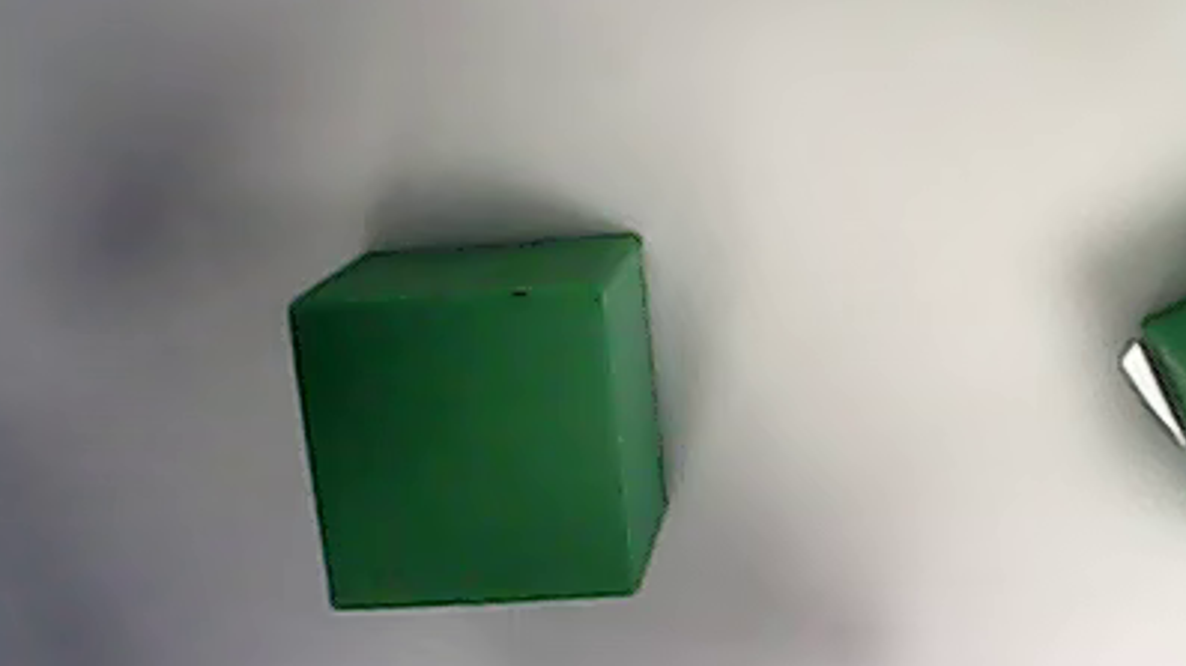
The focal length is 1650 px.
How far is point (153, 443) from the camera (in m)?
0.121
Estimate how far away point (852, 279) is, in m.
0.119
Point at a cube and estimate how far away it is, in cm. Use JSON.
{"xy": [476, 380], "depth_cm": 10.4}
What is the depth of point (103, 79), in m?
0.114
